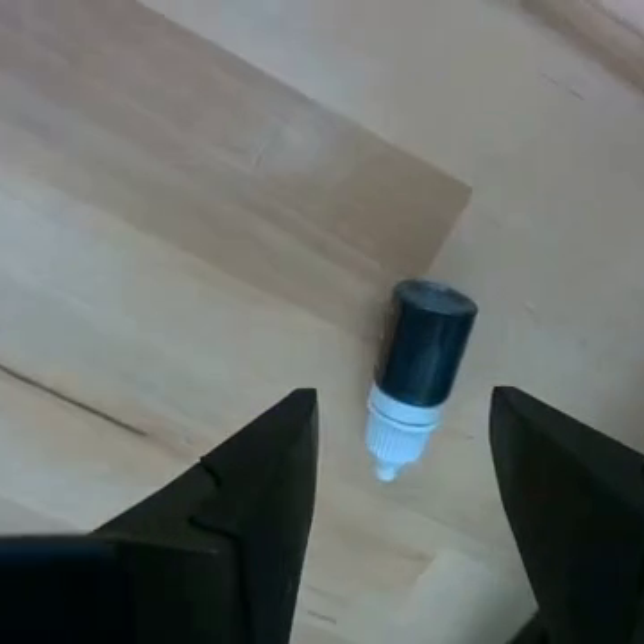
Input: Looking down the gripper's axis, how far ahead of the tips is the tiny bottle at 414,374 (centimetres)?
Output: The tiny bottle at 414,374: 1.9 cm.
